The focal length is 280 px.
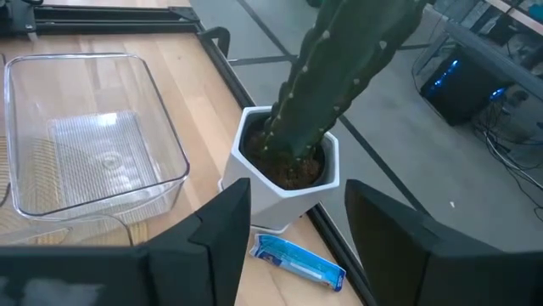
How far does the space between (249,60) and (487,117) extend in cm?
221.3

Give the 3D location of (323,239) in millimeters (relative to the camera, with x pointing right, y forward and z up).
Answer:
(80, 418, -134)

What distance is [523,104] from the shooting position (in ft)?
7.883

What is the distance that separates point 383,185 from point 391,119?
2.433 feet

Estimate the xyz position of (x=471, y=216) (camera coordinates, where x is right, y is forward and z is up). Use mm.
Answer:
(1337, 1805, -432)

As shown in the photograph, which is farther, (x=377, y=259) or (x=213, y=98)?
(x=213, y=98)

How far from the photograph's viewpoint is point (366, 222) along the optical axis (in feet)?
0.281

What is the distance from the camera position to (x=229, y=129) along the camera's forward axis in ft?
1.652

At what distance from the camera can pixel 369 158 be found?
1.872m

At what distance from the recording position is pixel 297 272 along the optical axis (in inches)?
14.35

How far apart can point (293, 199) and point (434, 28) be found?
14.025 ft

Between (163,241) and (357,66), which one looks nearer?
(163,241)

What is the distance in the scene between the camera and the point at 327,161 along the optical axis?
0.345m

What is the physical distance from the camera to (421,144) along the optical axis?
2142mm

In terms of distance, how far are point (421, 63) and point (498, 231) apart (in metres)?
1.768

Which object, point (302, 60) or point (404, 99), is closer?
point (302, 60)

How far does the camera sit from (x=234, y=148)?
300 mm

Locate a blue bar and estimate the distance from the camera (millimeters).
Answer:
(296, 260), 362 millimeters
